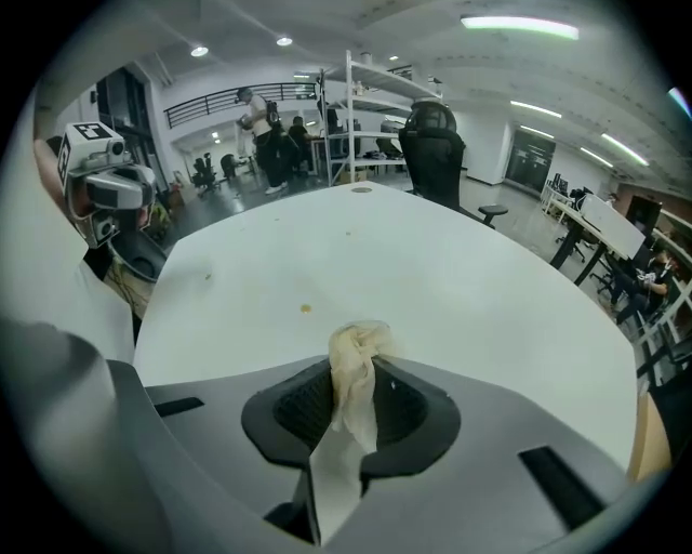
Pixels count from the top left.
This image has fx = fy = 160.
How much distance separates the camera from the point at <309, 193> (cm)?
43.2
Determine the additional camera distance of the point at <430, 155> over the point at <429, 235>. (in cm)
39.2
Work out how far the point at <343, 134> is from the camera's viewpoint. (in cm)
163.4
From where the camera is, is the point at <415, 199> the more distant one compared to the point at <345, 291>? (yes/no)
Yes.
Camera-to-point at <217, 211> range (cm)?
204.7
